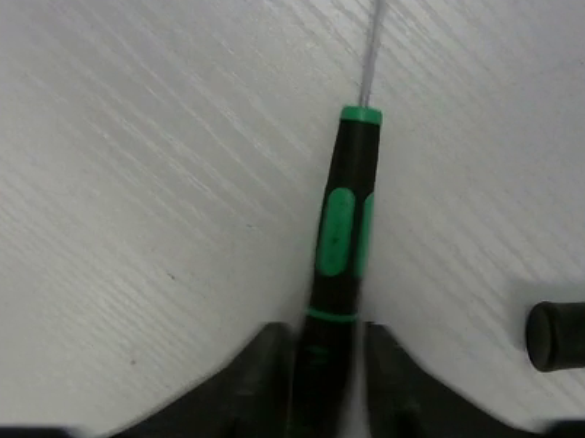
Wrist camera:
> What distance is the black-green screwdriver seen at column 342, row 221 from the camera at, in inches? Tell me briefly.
The black-green screwdriver seen at column 342, row 221 appears at a camera distance of 5.4 in.
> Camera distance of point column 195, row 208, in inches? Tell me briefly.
Point column 195, row 208 lies at roughly 5.7 in from the camera.
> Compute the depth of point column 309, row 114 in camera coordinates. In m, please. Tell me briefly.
The estimated depth of point column 309, row 114 from the camera is 0.140 m.
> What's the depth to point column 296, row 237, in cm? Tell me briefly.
Looking through the camera, point column 296, row 237 is about 14.4 cm away.
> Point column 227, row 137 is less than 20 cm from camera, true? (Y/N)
Y
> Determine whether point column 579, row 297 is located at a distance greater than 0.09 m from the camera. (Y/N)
Y
